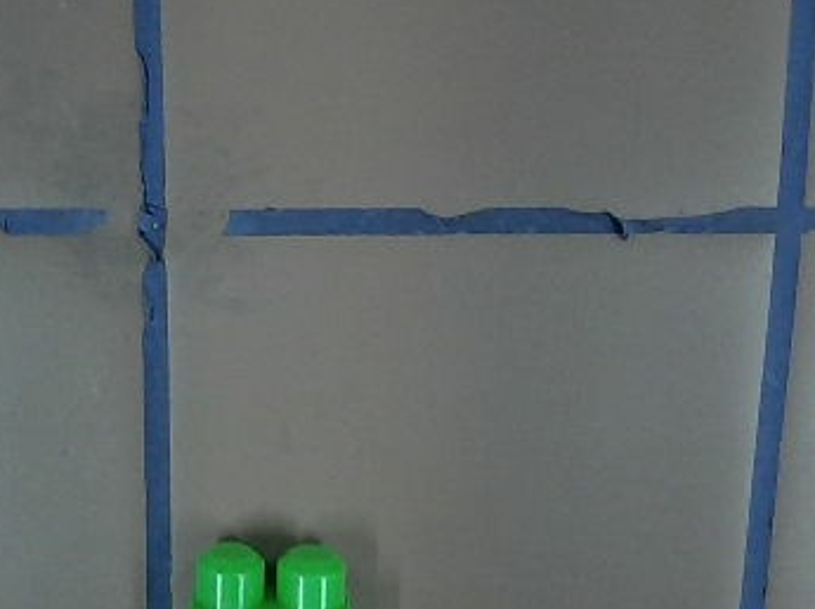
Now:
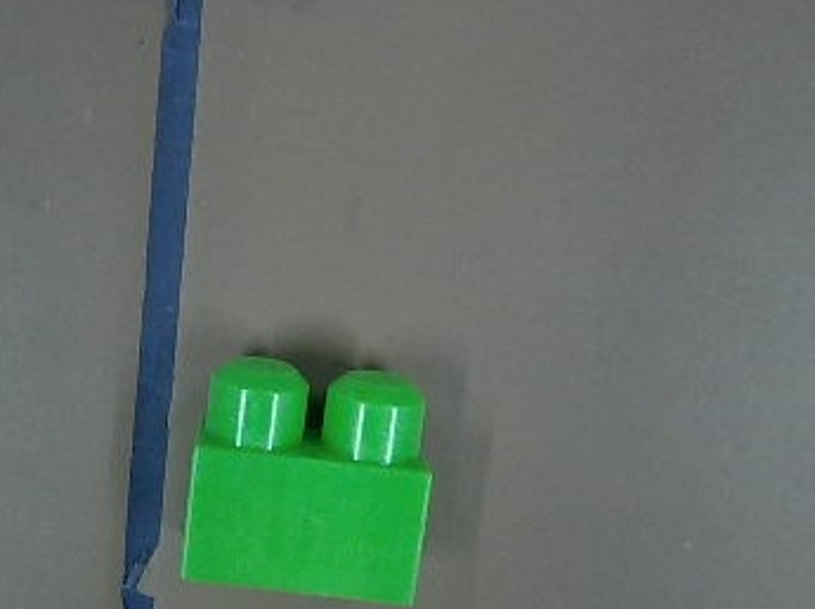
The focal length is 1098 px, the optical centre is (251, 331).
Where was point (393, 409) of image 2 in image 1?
[322, 578]
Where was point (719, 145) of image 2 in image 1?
[534, 372]
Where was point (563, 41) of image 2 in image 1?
[417, 313]
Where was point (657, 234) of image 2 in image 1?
[499, 434]
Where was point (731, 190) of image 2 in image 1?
[546, 400]
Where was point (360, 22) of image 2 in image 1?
[276, 313]
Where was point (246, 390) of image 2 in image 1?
[220, 574]
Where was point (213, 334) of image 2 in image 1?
[196, 526]
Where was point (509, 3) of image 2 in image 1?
[377, 292]
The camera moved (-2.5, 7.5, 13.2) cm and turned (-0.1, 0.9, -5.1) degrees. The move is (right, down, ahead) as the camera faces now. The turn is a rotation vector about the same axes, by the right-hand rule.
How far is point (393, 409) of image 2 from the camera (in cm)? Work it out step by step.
Same point in image 1: (322, 578)
Lens distortion: small
With the camera's turn undone = (322, 578) rotated by (0.1, -0.9, 5.1) degrees = (283, 580)
Disparity in y = 580 - 409 = 171 px
Pixels from centre = 580 - 331 = 249 px
Depth = (focal length * move down - pixels from centre * move ahead) / disparity = (1098 * 7.5 - 249 * 13.2) / 171 = (8235 - 3286.8) / 171 = 4948.2 / 171 = 28.9 cm
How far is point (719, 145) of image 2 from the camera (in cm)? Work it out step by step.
Same point in image 1: (534, 372)
Lens distortion: small
With the camera's turn undone = (534, 372) rotated by (0.1, -0.9, 5.1) degrees = (511, 394)
Disparity in y = 394 - 145 = 249 px
Pixels from centre = 394 - 331 = 63 px
Depth = (focal length * move down - pixels from centre * move ahead) / disparity = (1098 * 7.5 - 63 * 13.2) / 249 = (8235 - 831.6) / 249 = 7403.4 / 249 = 29.7 cm
